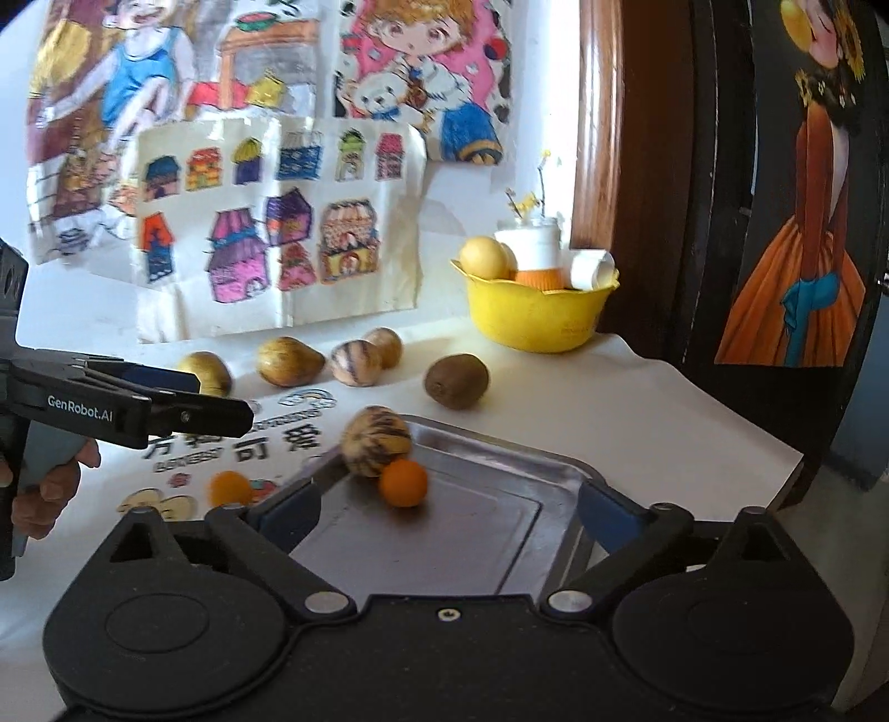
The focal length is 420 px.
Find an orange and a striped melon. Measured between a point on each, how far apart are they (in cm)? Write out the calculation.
Orange: pixel (405, 480), depth ≈ 26.8 cm
Striped melon: pixel (375, 437), depth ≈ 27.9 cm
Gap in the image plane ≈ 3.5 cm
Depth gap = 27.9 - 26.8 = 1.1 cm
Total distance = √(gap in the image plane² + depth gap²) = √(3.5² + 1.1²) = 3.7 cm
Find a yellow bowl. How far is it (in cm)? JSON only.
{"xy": [520, 317], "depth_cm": 46.0}
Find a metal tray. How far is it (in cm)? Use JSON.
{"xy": [498, 525], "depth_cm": 26.1}
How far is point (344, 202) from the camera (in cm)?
45.9
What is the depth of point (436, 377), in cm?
38.0
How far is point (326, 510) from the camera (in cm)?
27.0
